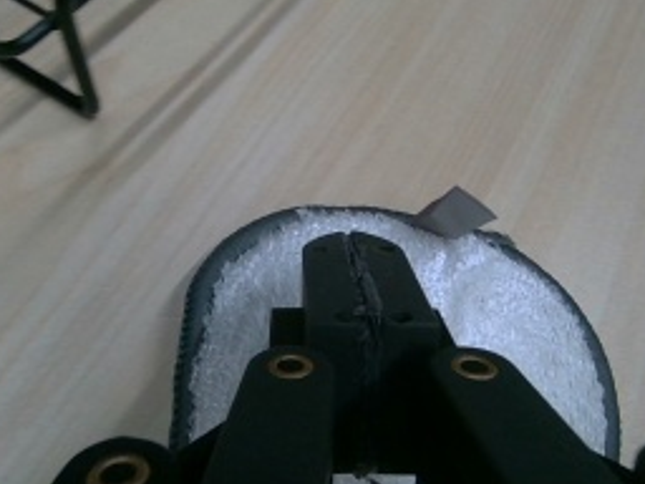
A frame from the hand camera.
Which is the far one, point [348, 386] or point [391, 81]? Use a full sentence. Ranking point [348, 386] and point [391, 81] by depth, the farther comes out as point [391, 81].
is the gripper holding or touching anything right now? The jaws look closed with nothing visible between them, and they're over a white fuzzy pad, but I can't tell if they're touching it.
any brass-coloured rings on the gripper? Yes, there are a few.
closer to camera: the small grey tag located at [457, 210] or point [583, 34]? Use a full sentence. Depth-wise, of the small grey tag located at [457, 210] and point [583, 34], the nearer is the small grey tag located at [457, 210].
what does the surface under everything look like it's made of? It looks like light wood or a wood-grain laminate.
